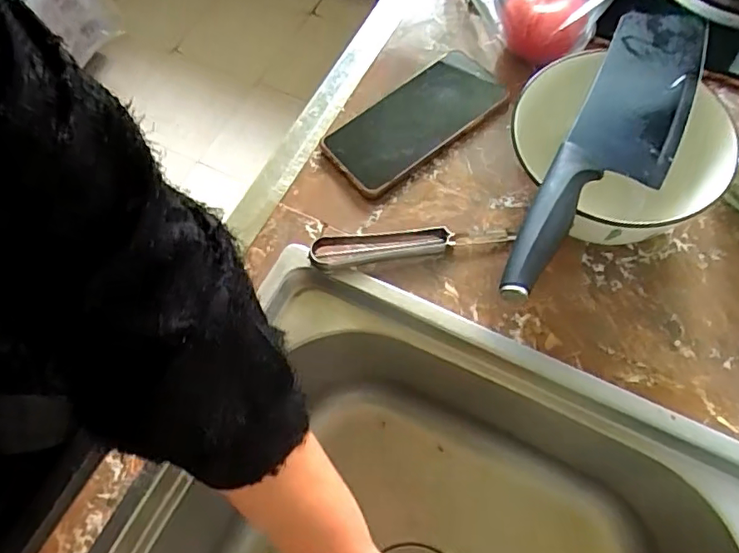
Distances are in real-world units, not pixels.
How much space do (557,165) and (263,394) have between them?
0.755ft

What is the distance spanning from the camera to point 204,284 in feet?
0.902

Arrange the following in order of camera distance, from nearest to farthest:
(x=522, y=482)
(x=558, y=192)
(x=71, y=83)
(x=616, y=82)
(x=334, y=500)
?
(x=71, y=83) < (x=334, y=500) < (x=558, y=192) < (x=616, y=82) < (x=522, y=482)

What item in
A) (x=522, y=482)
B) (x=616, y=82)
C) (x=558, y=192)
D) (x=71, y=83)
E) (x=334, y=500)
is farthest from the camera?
(x=522, y=482)

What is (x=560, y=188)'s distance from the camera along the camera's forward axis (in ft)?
1.123

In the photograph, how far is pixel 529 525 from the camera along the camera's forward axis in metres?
0.511

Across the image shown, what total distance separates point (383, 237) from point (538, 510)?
295 mm

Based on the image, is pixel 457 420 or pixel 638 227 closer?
pixel 638 227

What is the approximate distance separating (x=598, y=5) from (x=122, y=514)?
0.537m

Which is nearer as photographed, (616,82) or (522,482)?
(616,82)

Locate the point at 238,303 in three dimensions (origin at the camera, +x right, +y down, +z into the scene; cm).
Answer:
(-6.5, 1.3, 27.3)

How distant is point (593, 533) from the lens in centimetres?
48.2

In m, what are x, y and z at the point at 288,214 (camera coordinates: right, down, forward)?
(-0.068, -0.052, 0.466)

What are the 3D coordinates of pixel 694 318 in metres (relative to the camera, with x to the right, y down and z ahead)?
(0.243, 0.031, 0.407)

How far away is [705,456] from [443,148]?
0.305 metres

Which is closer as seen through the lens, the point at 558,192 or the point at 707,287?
the point at 558,192

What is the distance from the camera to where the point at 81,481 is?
0.388 meters

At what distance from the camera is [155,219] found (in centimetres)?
25.0

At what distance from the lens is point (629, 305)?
41.4cm

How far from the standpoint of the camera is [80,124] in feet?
0.727

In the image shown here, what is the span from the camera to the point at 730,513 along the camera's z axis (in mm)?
361

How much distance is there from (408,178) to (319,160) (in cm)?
8.1

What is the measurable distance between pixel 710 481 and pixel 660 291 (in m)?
0.136
